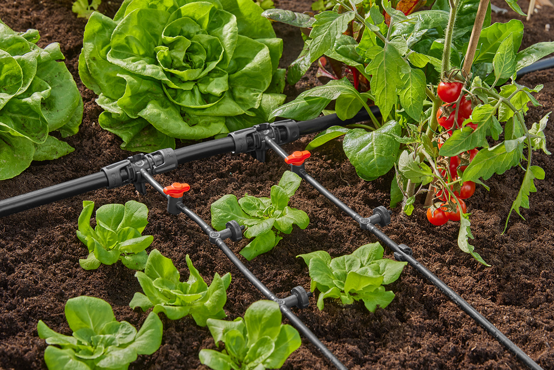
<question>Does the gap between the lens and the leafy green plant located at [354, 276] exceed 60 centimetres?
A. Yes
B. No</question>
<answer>A. Yes</answer>
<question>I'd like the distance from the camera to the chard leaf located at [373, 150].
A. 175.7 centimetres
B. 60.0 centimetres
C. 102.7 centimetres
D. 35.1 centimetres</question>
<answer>C. 102.7 centimetres</answer>
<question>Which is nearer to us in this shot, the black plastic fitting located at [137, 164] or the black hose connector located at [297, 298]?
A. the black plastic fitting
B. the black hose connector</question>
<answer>B. the black hose connector</answer>
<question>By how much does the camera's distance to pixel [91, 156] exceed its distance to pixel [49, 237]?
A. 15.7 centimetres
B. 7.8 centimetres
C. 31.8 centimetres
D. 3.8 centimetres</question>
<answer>A. 15.7 centimetres</answer>
